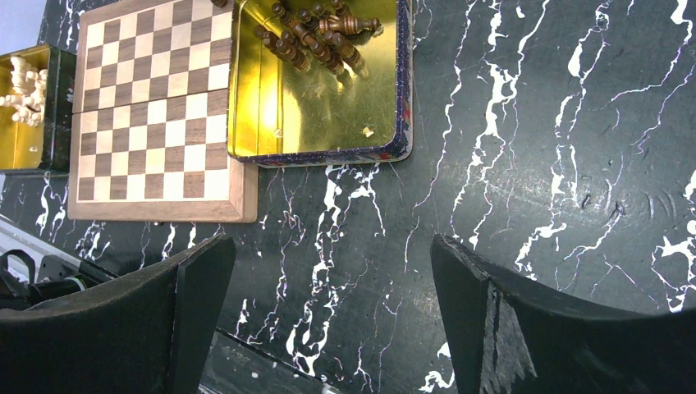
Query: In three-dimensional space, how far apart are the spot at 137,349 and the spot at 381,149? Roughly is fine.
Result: about 232 mm
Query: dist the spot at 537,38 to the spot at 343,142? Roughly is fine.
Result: about 191 mm
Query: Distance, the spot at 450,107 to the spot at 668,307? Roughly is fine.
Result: about 223 mm
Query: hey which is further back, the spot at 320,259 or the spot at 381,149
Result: the spot at 320,259
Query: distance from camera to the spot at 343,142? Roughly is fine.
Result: about 352 mm
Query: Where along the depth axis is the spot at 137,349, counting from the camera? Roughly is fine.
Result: about 82 mm
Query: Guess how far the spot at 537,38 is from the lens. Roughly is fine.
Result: about 298 mm
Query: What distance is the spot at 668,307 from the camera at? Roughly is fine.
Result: about 254 mm
